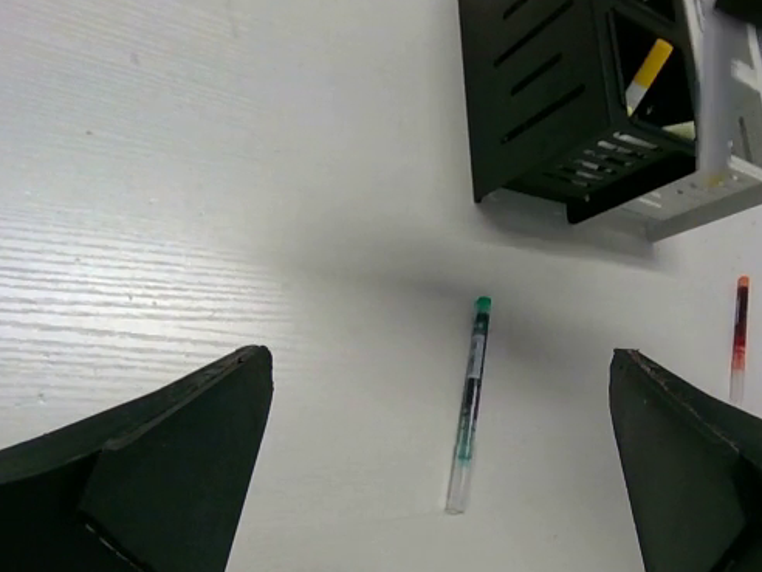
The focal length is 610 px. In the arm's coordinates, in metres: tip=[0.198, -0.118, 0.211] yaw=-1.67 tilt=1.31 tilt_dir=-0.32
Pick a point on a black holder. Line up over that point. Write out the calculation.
Black holder: at (555, 45)
Where the gripper would land: (198, 434)
Error right in the picture ~ 0.156 m
Error up in the picture ~ 0.248 m
Picture right, in the arm's axes = (cos(yaw), sin(yaw)) = (cos(-1.67), sin(-1.67)) = (-0.099, -0.995)
Picture up, in the arm's axes = (-sin(yaw), cos(yaw)) = (0.995, -0.099)
Move = error right * picture right + error up * picture up = 0.156 * (-0.099, -0.995) + 0.248 * (0.995, -0.099) = (0.231, -0.180) m
Target = tip + move = (0.198, -0.118) + (0.231, -0.180) = (0.429, -0.298) m
Distance to move = sqrt(0.231**2 + (-0.180)**2) = 0.293 m
Lined up already (within 0.02 m)? 0.293 >= 0.02, so no
